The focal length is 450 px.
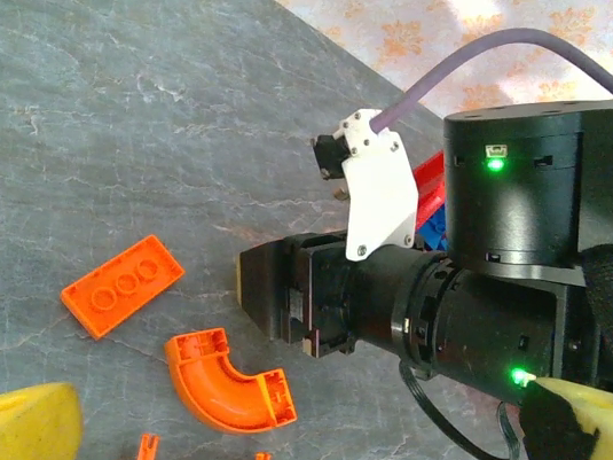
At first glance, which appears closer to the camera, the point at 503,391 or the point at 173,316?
the point at 503,391

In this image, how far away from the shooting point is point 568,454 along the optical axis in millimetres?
77

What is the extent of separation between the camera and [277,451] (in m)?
0.271

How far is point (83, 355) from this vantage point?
234 mm

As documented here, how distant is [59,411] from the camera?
0.087 m

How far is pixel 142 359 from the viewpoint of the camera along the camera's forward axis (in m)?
0.251

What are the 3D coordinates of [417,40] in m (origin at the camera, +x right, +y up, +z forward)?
(0.136, 0.232, 0.559)

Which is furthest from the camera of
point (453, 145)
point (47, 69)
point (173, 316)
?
point (47, 69)

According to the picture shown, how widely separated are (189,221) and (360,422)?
0.604 ft

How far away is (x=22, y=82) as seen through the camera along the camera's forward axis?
0.285m

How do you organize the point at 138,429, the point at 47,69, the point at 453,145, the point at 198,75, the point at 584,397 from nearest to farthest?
the point at 584,397, the point at 453,145, the point at 138,429, the point at 47,69, the point at 198,75

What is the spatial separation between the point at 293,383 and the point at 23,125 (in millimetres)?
238

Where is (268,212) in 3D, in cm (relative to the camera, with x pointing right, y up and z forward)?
(-3.0, 1.3, 35.5)

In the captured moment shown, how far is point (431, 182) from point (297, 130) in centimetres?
13.2

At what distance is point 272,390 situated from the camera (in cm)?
27.3

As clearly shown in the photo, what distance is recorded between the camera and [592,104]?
0.506 ft

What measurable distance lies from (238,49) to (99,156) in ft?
0.647

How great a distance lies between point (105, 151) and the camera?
0.297 metres

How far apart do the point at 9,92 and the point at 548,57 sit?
57.5 centimetres

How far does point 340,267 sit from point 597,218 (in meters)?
0.116

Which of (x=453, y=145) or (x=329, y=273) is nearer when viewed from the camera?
(x=453, y=145)

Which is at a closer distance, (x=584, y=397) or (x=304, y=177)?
(x=584, y=397)

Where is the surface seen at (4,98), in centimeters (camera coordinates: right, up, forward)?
(-18.8, 8.2, 27.3)
